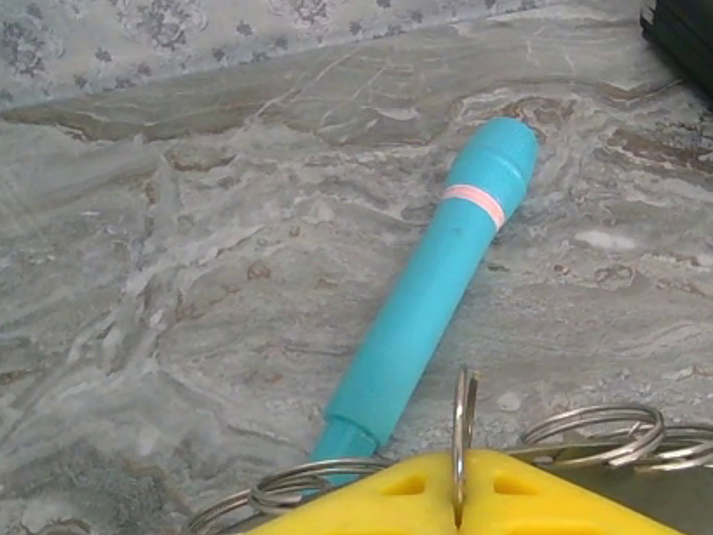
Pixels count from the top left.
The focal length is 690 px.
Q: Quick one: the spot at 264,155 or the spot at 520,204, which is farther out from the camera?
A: The spot at 264,155.
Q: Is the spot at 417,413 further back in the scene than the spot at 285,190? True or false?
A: False.
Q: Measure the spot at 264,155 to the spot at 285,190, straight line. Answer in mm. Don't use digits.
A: Forty-two millimetres.
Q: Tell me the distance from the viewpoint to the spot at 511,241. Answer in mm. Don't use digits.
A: Three hundred eighty-five millimetres.
